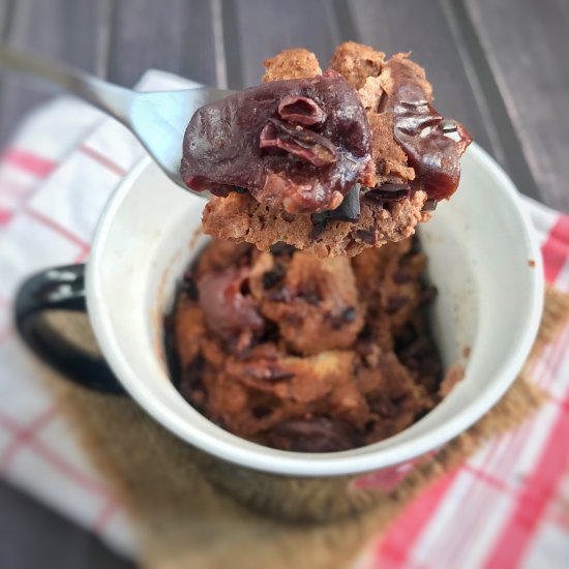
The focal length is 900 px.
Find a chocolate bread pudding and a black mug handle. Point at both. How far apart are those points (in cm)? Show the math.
Chocolate bread pudding: at (306, 343), depth ~ 19.2 cm
Black mug handle: at (49, 337), depth ~ 18.6 cm
Gap in the image plane ~ 5.3 cm
Depth gap = 19.2 - 18.6 = 0.6 cm
Distance = sqrt(gap in the image plane**2 + depth gap**2) = sqrt(5.3**2 + 0.6**2) = 5.3 cm
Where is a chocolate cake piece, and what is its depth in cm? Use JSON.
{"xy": [327, 179], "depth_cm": 14.2}
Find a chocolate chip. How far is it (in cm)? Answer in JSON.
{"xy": [341, 210], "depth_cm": 14.7}
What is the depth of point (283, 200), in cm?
14.2
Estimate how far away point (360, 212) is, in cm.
15.2
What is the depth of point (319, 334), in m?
0.192
